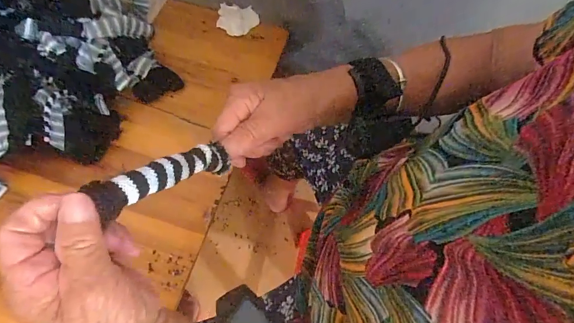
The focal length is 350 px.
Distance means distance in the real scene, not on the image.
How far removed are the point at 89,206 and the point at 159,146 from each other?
0.404 metres

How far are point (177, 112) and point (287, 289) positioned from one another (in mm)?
346

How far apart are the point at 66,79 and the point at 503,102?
22.52 inches

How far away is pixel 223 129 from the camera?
301 millimetres

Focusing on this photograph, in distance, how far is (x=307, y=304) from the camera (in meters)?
0.429

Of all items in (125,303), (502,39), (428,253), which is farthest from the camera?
(502,39)

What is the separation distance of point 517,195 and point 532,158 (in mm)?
26

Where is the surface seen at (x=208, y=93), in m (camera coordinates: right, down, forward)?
(-0.143, -0.122, 0.618)

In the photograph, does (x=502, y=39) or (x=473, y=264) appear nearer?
(x=473, y=264)

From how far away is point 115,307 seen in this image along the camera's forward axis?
18.9cm

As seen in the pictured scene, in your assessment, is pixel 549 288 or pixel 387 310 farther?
pixel 387 310

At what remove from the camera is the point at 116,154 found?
55.7 centimetres

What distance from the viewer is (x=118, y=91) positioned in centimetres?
57.0

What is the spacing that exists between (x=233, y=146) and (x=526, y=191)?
205mm

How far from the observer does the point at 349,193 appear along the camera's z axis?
0.414 meters

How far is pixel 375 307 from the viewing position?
28.2 cm

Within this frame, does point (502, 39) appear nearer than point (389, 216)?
No

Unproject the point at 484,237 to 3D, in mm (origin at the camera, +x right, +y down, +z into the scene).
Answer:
(118, 46, 221)

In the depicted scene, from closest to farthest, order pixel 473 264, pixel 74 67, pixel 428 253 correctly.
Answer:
1. pixel 473 264
2. pixel 428 253
3. pixel 74 67

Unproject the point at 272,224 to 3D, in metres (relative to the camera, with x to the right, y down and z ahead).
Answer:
(-0.046, 0.183, 1.014)

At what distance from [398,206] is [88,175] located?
1.574ft

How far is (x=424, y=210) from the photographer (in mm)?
275

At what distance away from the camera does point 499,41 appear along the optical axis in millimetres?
357
